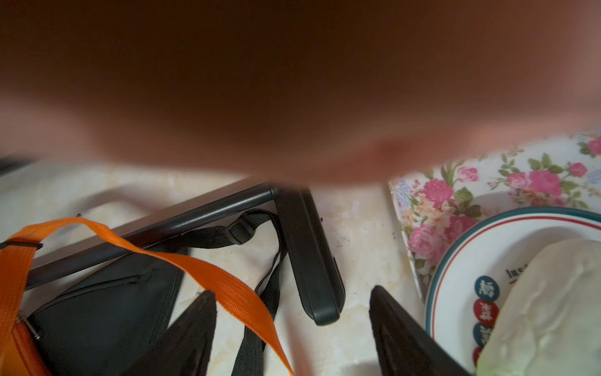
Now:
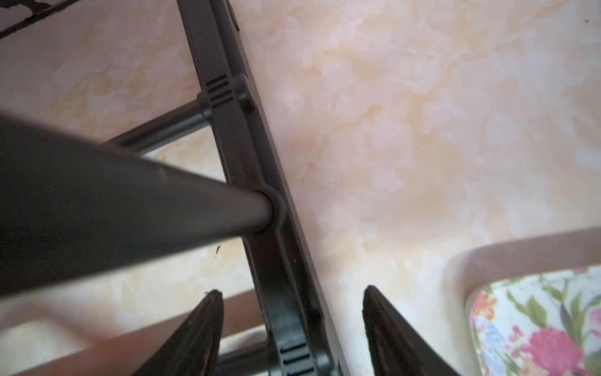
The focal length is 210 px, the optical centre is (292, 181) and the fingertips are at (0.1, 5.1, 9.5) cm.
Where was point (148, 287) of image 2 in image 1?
[192, 176]
